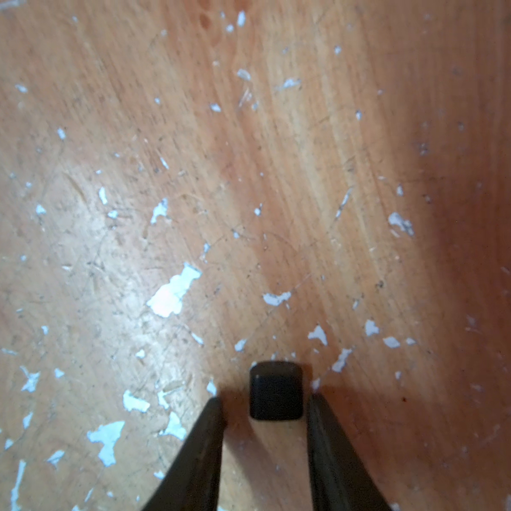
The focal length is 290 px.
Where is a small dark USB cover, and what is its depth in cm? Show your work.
Pixel: (276, 390)
Endpoints: (249, 391), (303, 391)
Size in pixels = 303 - 249 = 54 px
Real size ≈ 1.8 cm
Depth = focal length · real size / size in pixels = 290 · 1.8 / 54 = 9.7 cm
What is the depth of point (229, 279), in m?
0.093
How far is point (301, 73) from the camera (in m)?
0.085
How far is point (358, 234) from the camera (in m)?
0.091
